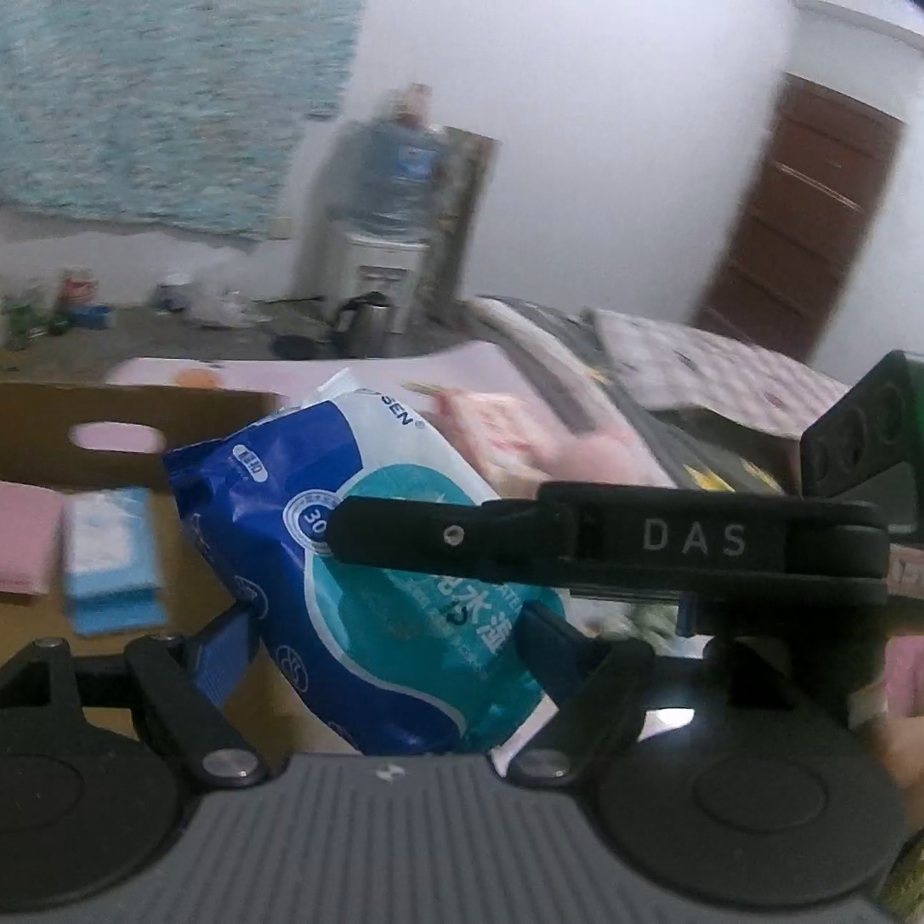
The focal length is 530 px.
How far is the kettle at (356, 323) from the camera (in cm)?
171.3
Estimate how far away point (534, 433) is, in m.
0.58
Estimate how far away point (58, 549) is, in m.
0.39
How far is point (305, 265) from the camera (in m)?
1.83
